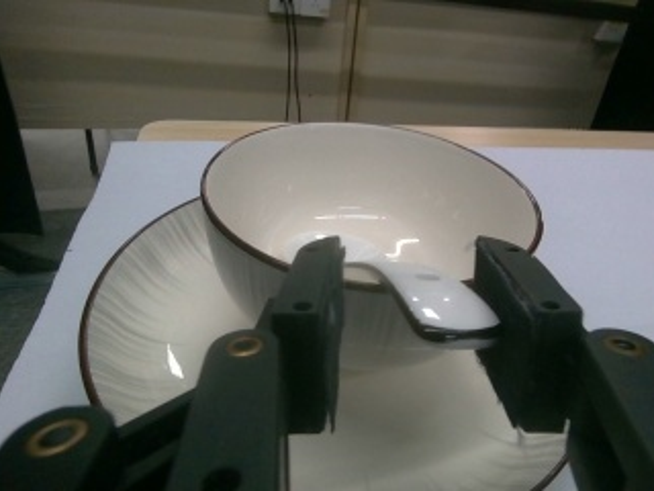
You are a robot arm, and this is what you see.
1. What depth would a depth sensor at the camera report for the bowl at pixel column 362, row 185 (inches)? Tell me briefly.
Approximately 8.1 in.
2. What depth would a depth sensor at the camera report for the point at column 581, row 444 (inches)? Tell me briefly.
Approximately 2.6 in.
3. What depth would a depth sensor at the camera report for the white spoon handle at pixel column 444, row 301 (inches)? Tell me briefly.
Approximately 3.4 in.
4. What depth would a depth sensor at the camera report for the plate at pixel column 146, row 316 (inches)? Tell me briefly.
Approximately 6.8 in.
5. What depth would a depth sensor at the camera report for the point at column 156, row 88 (inches)? Tell me briefly.
Approximately 49.9 in.
6. What depth would a depth sensor at the camera report for the point at column 160, row 138 (inches)? Tell me briefly.
Approximately 15.7 in.
